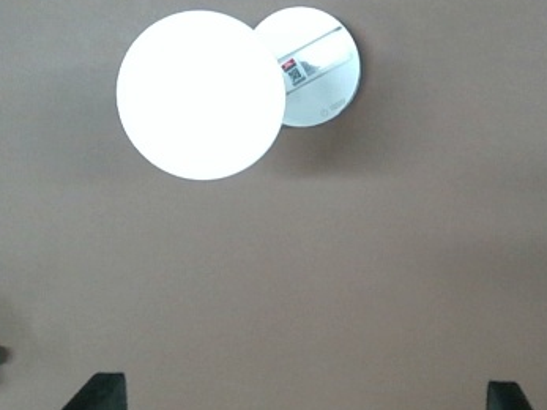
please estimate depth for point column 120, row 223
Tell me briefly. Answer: Around 70.3 centimeters.
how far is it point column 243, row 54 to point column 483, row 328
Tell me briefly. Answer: Somewhere around 41.2 centimeters.
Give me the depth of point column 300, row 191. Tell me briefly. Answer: Depth: 66.0 centimeters.
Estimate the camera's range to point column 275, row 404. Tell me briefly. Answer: Somewhere near 70.9 centimeters.
